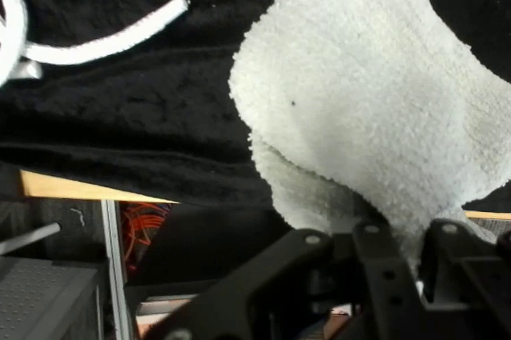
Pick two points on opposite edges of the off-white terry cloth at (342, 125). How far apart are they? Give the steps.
Actual size ~ 8.6 cm
Edge pixels: (272, 191), (447, 28)
Size in pixels = sqrt((447 - 272)**2 + (191 - 28)**2) = 239 px
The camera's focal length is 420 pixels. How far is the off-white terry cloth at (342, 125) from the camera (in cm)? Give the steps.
Depth = focal length * actual size / size in pixels = 420 * 8.6 / 239 = 15.1 cm
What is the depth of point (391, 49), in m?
0.144
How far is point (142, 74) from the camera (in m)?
0.345
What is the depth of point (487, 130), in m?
0.144
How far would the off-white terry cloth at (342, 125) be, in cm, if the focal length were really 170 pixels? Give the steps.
Depth = focal length * actual size / size in pixels = 170 * 8.6 / 239 = 6.1 cm
